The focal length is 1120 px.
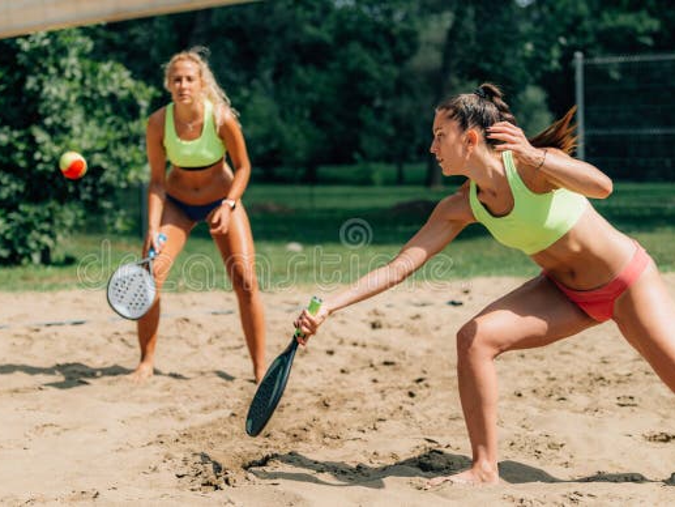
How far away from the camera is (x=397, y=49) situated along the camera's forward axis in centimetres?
3711

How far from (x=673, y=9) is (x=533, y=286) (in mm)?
20414

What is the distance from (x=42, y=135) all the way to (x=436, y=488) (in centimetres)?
939

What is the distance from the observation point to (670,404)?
5.79 m

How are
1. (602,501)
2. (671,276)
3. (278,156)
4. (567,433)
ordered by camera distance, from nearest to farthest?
(602,501), (567,433), (671,276), (278,156)

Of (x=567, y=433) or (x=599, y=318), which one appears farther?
(x=567, y=433)

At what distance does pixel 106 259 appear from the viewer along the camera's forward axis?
1358 cm

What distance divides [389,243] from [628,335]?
38.8 ft

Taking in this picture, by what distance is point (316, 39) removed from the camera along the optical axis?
3686 cm

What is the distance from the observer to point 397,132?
1577 inches

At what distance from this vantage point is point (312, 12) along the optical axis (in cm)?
2366

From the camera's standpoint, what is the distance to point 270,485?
428cm

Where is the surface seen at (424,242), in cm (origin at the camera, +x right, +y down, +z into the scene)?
(35, -4, 449)

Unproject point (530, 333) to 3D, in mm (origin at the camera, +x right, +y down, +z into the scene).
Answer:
(740, 308, 4334)

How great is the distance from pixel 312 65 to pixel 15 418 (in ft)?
110

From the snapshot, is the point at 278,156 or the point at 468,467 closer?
the point at 468,467

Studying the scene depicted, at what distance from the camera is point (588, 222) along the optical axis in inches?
164

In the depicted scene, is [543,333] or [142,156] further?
[142,156]

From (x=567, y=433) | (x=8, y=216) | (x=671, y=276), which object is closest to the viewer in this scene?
(x=567, y=433)

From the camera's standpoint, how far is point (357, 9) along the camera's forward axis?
3111cm

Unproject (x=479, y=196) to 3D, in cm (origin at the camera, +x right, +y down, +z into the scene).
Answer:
(54, -22, 428)

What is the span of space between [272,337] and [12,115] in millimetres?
6296

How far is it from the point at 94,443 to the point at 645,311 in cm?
254
